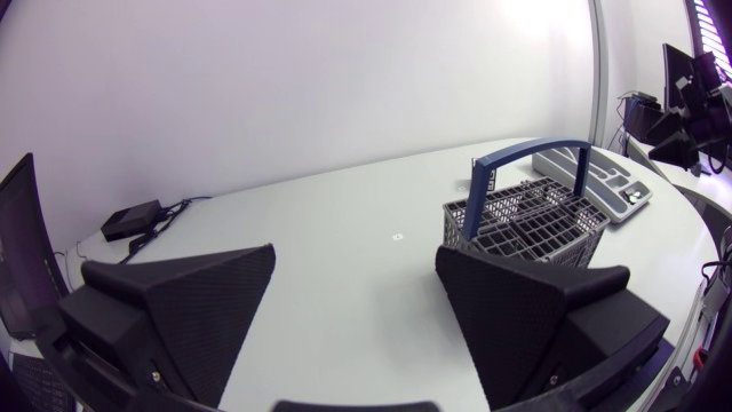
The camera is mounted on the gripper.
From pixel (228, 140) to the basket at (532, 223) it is 76.3 cm.
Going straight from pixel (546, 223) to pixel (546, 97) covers 94.0 cm.
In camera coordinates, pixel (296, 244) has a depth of 49.2 cm.
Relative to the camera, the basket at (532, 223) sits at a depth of 26.8 cm.
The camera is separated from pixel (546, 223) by 26.0 cm.
